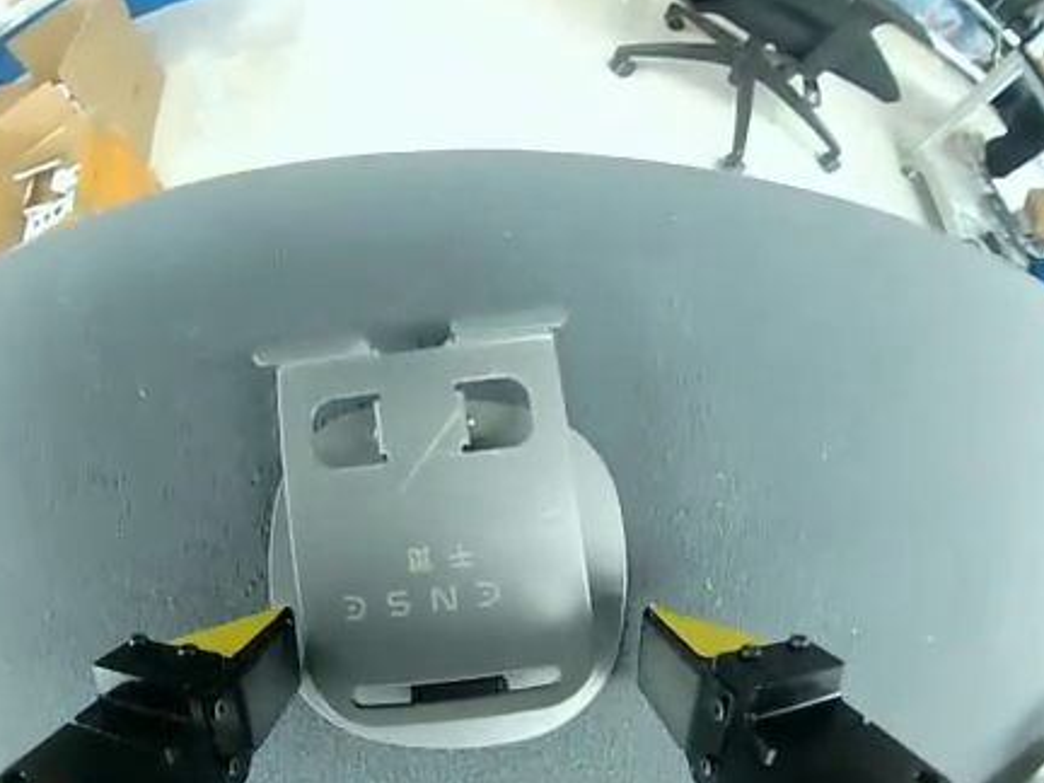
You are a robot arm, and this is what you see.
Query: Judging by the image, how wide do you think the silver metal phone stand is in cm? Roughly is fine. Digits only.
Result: 9
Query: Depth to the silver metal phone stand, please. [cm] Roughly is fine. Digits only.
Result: 10
